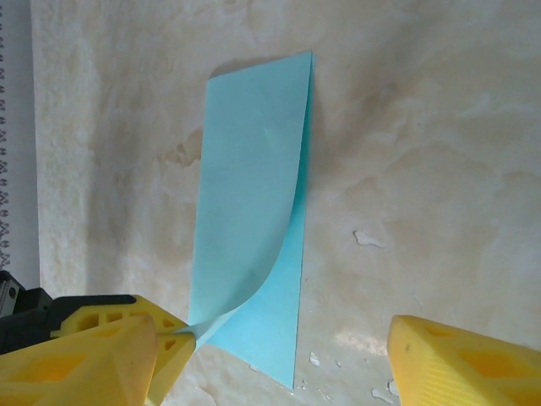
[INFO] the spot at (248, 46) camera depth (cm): 21.9
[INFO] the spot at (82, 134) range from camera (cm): 44.1
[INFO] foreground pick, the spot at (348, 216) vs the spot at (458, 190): spot at (458, 190)
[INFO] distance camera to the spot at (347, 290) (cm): 17.4
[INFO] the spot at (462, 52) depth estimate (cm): 13.4
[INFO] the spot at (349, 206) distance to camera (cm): 17.1
